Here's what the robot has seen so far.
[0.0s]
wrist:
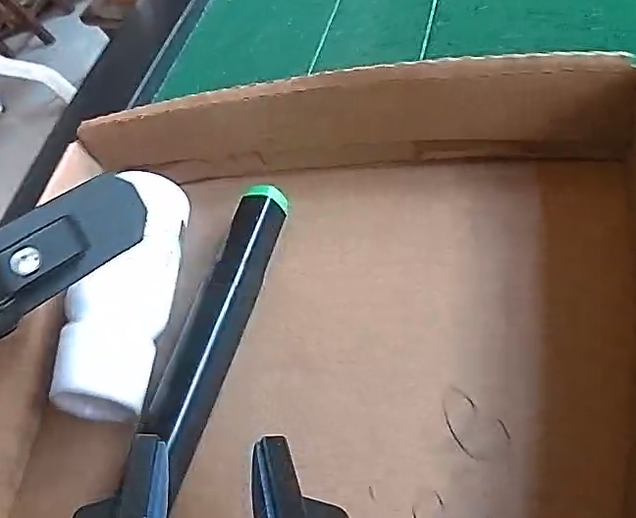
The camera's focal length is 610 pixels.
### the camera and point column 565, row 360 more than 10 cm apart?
yes

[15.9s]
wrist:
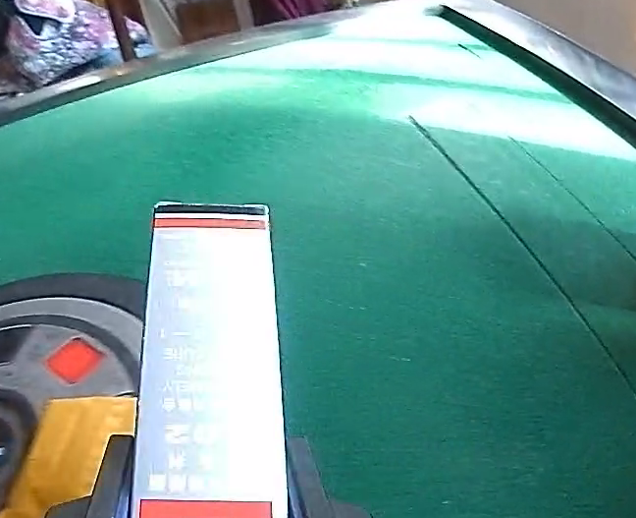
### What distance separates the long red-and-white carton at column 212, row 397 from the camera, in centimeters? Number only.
10.9

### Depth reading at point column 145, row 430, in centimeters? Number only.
10.3

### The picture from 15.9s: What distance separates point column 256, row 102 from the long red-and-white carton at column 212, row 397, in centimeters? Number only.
36.8

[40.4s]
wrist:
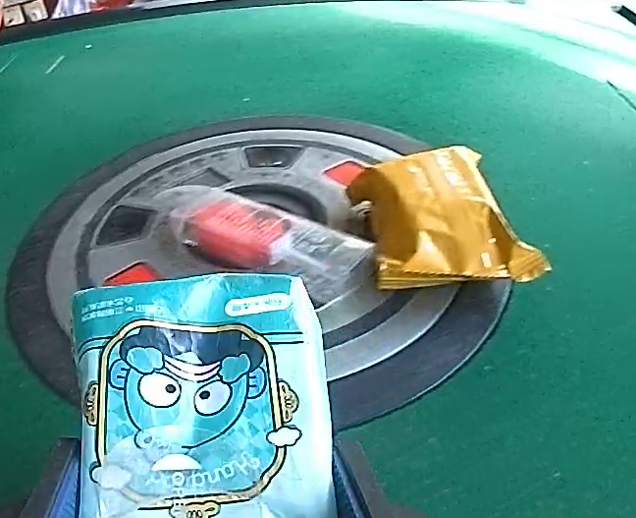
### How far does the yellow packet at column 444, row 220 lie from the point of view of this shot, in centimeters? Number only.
22.6

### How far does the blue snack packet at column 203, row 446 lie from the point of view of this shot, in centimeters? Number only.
10.5

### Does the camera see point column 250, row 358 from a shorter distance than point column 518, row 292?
yes

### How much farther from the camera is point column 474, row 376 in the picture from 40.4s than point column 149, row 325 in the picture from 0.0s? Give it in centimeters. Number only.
3.0

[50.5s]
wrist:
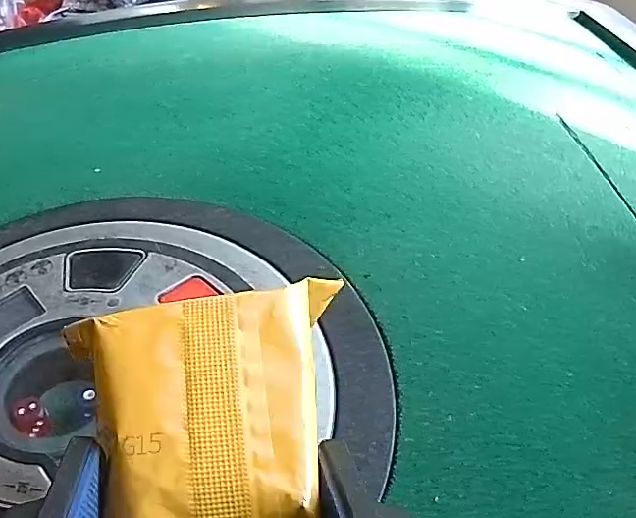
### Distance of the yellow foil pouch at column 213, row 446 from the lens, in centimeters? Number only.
10.3

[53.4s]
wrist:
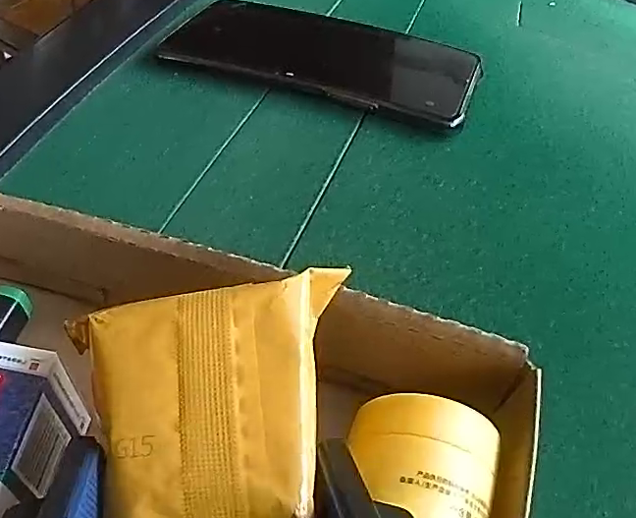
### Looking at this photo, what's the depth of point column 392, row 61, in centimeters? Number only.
28.8

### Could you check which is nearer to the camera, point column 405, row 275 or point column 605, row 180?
point column 405, row 275

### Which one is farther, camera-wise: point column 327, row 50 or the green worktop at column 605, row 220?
point column 327, row 50

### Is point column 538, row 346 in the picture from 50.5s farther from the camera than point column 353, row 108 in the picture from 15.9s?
no

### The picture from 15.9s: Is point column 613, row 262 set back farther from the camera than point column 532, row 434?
yes

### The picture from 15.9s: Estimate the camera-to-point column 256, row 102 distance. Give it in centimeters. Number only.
44.7

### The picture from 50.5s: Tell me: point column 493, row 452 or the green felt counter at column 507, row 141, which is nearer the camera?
point column 493, row 452

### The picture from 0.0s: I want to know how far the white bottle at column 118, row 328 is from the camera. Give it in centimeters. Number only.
16.4

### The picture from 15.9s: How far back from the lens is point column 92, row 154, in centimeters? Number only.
42.2

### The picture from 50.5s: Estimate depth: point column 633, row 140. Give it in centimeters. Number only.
33.2

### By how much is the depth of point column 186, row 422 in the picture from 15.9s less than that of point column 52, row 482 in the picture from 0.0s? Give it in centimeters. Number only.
6.7

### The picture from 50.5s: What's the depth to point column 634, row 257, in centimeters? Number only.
24.9

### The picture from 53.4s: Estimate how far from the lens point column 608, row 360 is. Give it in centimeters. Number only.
19.0

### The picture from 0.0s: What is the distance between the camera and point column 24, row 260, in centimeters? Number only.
10.3

